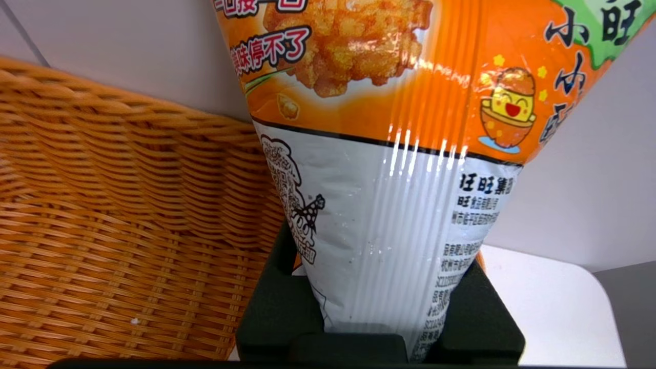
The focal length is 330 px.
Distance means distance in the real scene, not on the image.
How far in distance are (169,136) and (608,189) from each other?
0.242 m

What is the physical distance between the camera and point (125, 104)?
0.151 meters

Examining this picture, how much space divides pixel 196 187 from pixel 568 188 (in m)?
0.214

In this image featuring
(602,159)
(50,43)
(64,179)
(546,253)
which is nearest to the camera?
(50,43)

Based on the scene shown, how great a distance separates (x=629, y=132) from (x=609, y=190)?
0.201 ft

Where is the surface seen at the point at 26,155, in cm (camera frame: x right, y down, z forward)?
(-16.2, -1.7, 17.5)

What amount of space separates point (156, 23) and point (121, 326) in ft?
0.518

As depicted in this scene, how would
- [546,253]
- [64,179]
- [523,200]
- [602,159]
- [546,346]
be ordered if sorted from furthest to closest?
[546,253] > [546,346] > [523,200] > [64,179] > [602,159]

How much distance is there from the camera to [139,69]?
0.145m

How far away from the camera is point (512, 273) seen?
10.65 inches

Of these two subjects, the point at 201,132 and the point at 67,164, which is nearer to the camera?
the point at 201,132

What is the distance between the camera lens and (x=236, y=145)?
15.8 centimetres

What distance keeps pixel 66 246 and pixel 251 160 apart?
0.128m

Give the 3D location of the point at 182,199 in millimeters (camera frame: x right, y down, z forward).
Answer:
(-85, 7, 190)

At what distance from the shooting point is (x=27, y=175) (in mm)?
186

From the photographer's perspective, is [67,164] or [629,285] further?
[629,285]

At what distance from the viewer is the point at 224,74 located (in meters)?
0.142

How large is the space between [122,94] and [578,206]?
0.882 ft

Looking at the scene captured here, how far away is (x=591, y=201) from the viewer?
0.675ft

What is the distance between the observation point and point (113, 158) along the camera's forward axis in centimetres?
17.3

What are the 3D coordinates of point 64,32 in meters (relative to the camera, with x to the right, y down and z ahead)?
(-0.106, -0.062, 0.131)

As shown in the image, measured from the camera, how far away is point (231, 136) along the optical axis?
0.516ft
